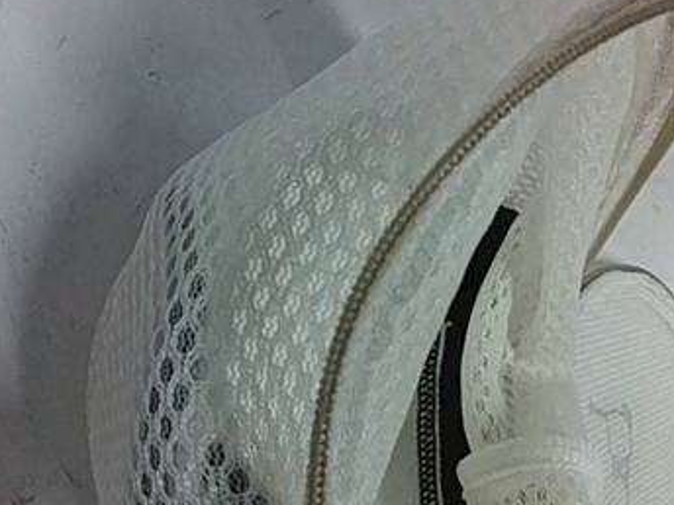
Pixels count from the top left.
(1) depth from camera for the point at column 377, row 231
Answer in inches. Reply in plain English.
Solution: In camera coordinates, the point at column 377, row 231 has a depth of 3.0 in.
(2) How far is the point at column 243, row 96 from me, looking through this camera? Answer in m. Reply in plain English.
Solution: Measured from the camera, the point at column 243, row 96 is 0.205 m away.
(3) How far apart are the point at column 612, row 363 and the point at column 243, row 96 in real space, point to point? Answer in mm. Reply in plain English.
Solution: Straight-line distance, the point at column 612, row 363 to the point at column 243, row 96: 171 mm.
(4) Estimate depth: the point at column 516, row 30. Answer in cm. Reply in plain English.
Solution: Along the camera's viewing axis, the point at column 516, row 30 is 8.8 cm out.
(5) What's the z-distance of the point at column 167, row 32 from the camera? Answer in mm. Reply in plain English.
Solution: In camera coordinates, the point at column 167, row 32 has a depth of 197 mm.
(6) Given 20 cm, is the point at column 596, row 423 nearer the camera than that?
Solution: no
